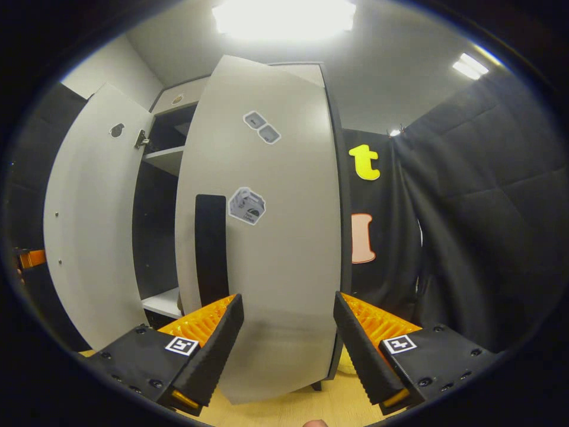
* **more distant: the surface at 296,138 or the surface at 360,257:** the surface at 360,257
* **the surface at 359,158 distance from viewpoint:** 1130 millimeters
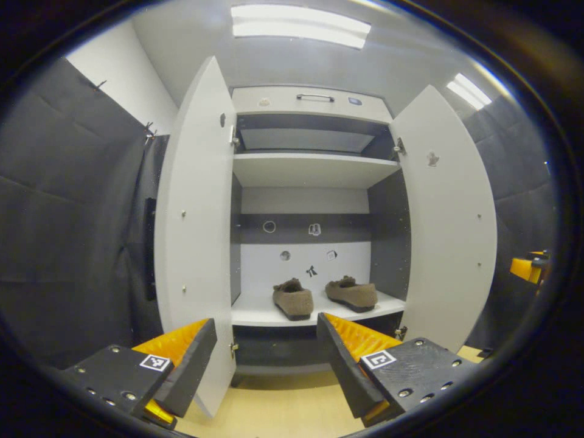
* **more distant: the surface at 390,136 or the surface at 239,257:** the surface at 239,257
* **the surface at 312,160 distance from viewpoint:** 494 millimeters
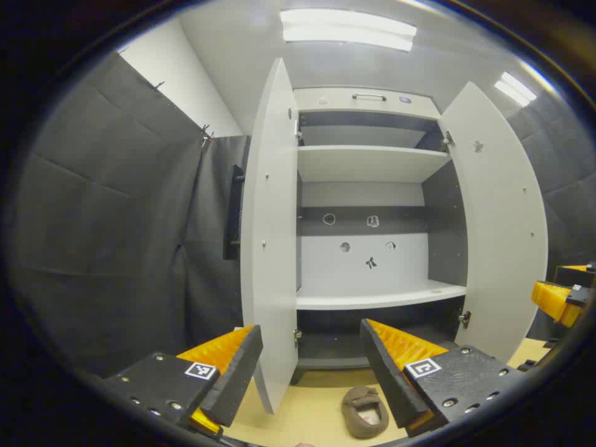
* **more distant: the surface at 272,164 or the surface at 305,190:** the surface at 305,190
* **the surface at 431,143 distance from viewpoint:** 558 millimeters
